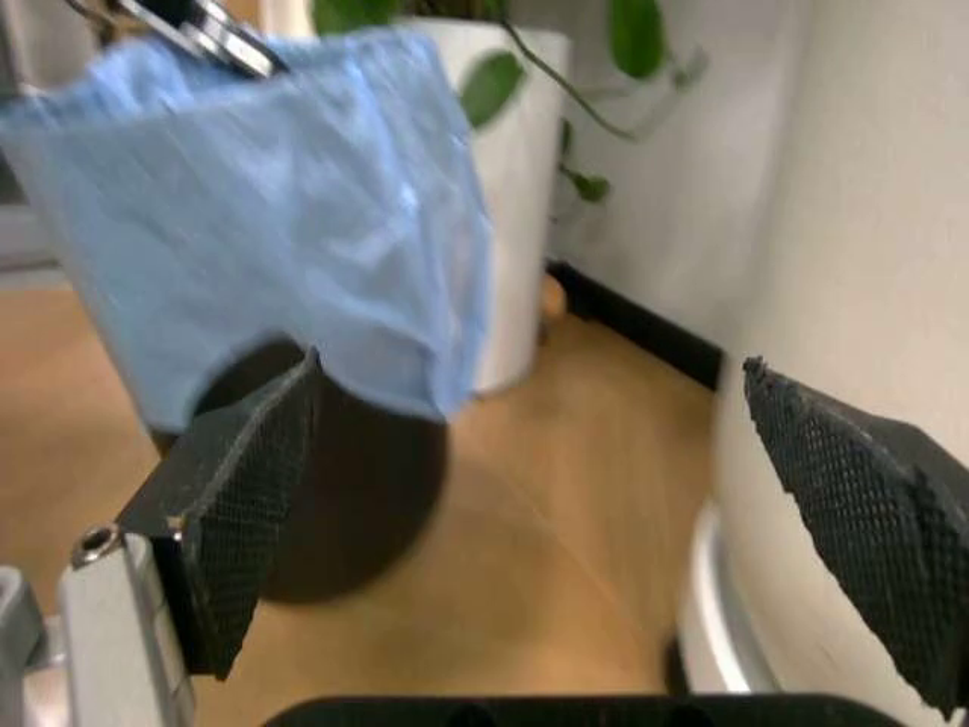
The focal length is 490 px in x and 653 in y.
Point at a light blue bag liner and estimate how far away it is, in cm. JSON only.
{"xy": [227, 212], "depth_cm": 21.8}
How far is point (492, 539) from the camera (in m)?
0.587
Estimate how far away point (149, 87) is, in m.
0.315
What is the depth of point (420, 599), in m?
0.517
